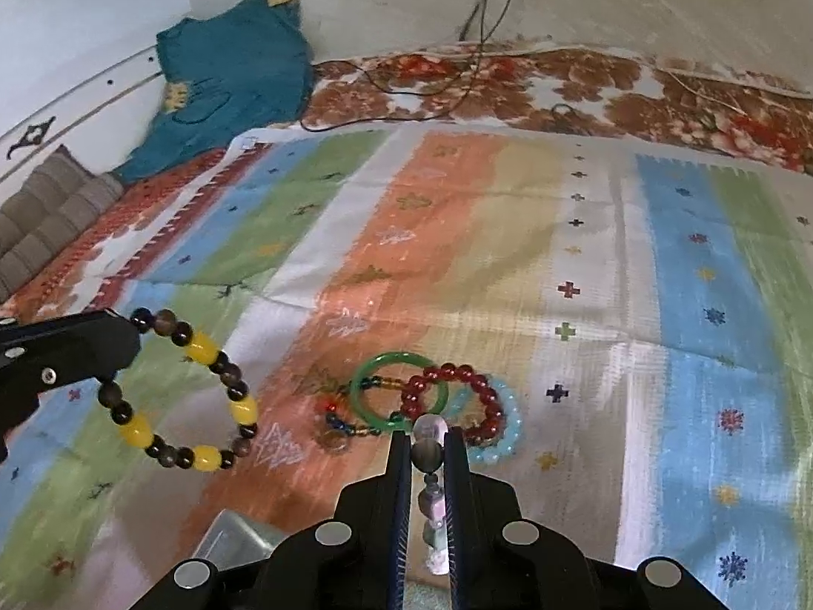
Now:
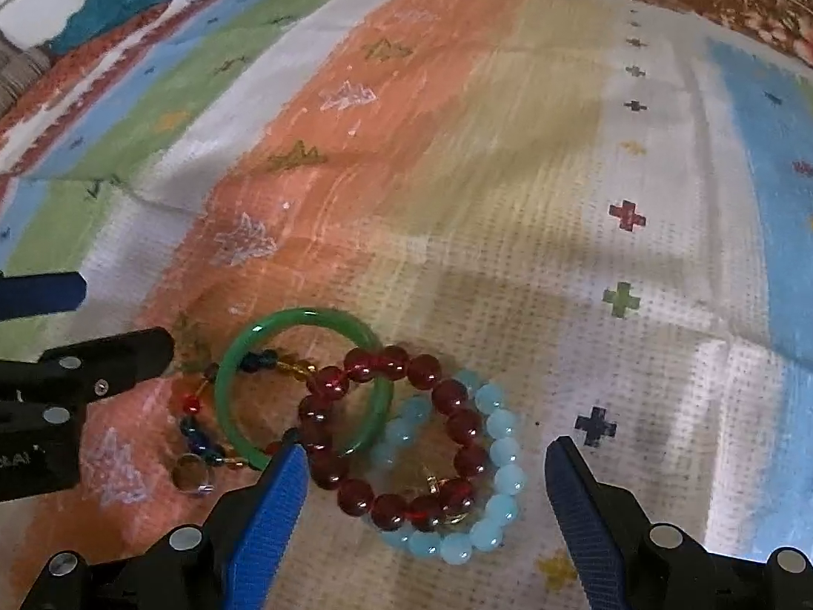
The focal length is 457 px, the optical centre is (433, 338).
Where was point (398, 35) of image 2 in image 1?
[420, 190]
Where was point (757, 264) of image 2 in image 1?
[653, 303]
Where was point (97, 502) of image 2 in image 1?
[267, 465]
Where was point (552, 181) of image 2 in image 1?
[524, 277]
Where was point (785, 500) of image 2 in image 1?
[681, 421]
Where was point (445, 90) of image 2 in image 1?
[456, 228]
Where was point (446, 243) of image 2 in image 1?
[468, 315]
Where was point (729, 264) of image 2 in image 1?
[633, 306]
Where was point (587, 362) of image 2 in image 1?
[549, 364]
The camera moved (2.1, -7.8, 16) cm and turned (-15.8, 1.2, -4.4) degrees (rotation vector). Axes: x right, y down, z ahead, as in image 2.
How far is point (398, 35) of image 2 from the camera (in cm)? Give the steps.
Match in image 1: (420, 190)
Lens distortion: too large to triangulate
Depth by eye ≈ 31.5 cm
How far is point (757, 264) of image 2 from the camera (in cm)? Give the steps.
Match in image 1: (653, 303)
Lens distortion: too large to triangulate
Depth by eye ≈ 19.6 cm
